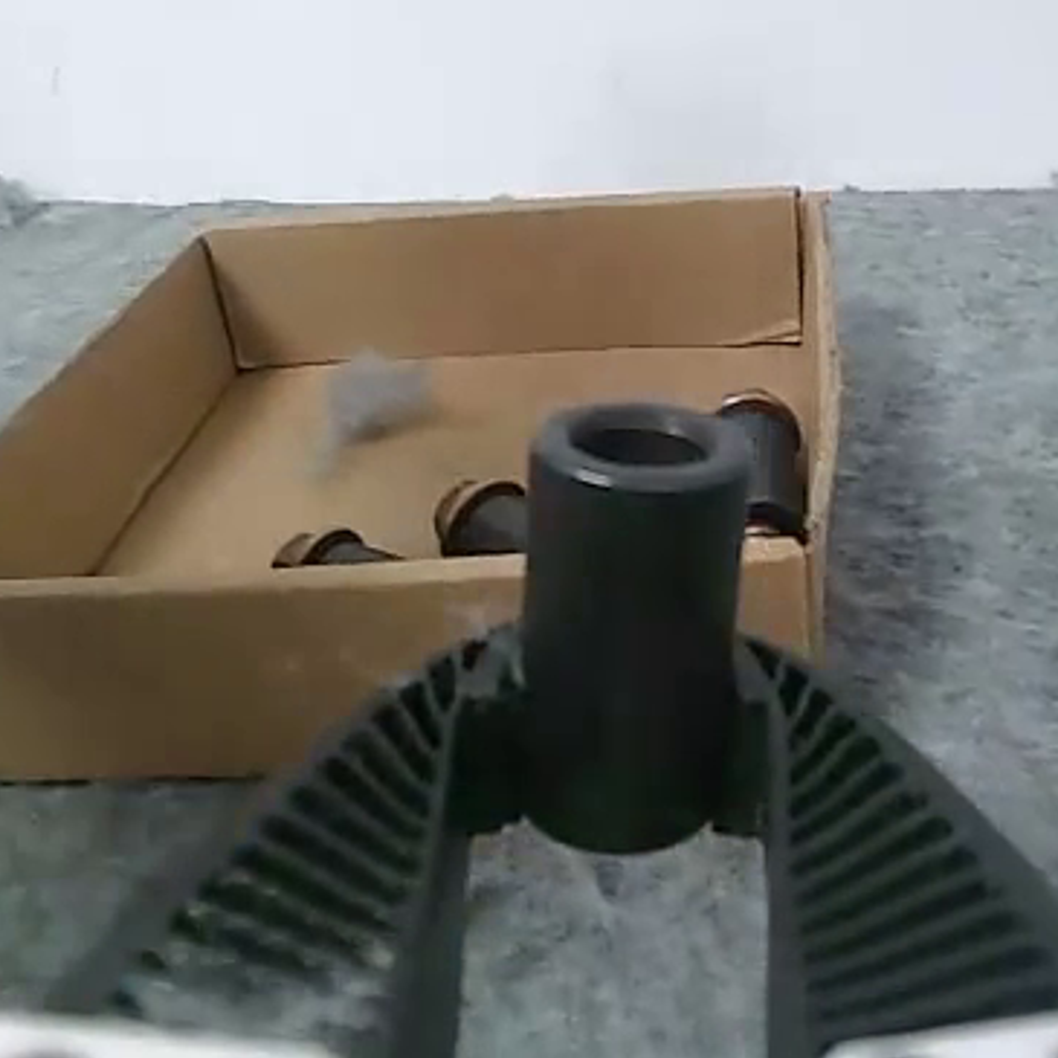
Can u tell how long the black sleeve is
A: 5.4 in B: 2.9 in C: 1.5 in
C: 1.5 in
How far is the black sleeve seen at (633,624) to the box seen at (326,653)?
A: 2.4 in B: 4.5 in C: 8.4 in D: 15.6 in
B: 4.5 in
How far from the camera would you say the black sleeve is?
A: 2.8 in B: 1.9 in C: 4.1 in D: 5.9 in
C: 4.1 in
